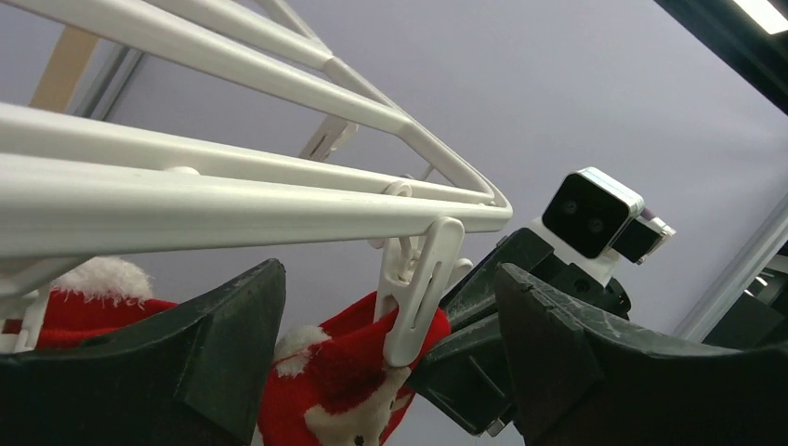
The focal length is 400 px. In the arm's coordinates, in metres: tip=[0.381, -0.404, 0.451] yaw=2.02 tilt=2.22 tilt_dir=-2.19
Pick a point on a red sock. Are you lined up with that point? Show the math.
Red sock: at (335, 373)
Spot straight below the gripper: (387, 273)
Offset right in the image ≈ 0.004 m
Offset up in the image ≈ 0.006 m, ignoring height (the point only appears below the landing spot because of the viewpoint)
Image right, in the arm's axes = (cos(yaw), sin(yaw)) = (cos(2.02), sin(2.02)) = (-0.434, 0.901)
Image up, in the arm's axes = (-sin(yaw), cos(yaw)) = (-0.901, -0.434)
Move = offset right × image right + offset up × image up = 0.004 × (-0.434, 0.901) + 0.006 × (-0.901, -0.434) = (-0.007, 0.001) m
Target = tip + move = (0.381, -0.404) + (-0.007, 0.001) = (0.374, -0.403) m
Length of the move = √((-0.007)² + 0.001²) = 0.007 m
Lined up (within 0.02 m)? 0.007 < 0.02, so yes
